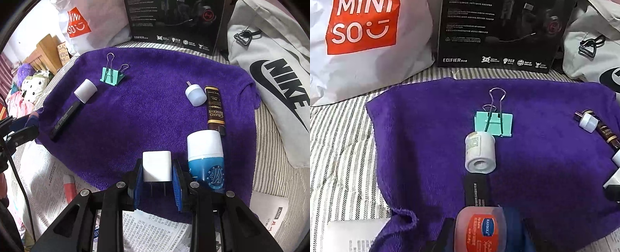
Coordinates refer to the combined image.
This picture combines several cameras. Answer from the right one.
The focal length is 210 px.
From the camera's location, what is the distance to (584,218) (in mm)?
174

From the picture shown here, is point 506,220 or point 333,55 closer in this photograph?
point 506,220

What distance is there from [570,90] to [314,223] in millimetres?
372

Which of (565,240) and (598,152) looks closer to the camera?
(565,240)

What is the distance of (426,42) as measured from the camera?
30.8 centimetres

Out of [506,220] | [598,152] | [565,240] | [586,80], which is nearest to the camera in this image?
[506,220]

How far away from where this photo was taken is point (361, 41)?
0.215 m

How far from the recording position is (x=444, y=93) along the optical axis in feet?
0.846

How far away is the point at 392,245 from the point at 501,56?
1.075 feet

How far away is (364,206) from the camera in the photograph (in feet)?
0.578

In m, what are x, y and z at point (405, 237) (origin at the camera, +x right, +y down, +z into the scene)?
(-0.042, 0.073, 0.126)

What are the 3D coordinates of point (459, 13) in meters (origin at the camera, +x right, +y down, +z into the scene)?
(-0.013, -0.172, 0.291)

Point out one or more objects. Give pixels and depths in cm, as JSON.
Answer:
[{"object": "purple towel", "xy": [554, 144], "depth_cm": 24.3}, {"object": "small petroleum jelly jar", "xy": [479, 236], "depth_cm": 9.7}, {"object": "black headset box", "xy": [509, 5], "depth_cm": 28.8}, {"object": "white Miniso bag", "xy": [353, 16], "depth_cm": 19.2}]

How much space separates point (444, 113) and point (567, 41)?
281 mm

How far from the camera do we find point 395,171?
16.8 cm

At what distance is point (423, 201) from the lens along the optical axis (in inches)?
7.04

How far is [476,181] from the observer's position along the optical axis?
0.186 meters

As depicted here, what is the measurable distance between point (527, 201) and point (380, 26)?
0.801 ft
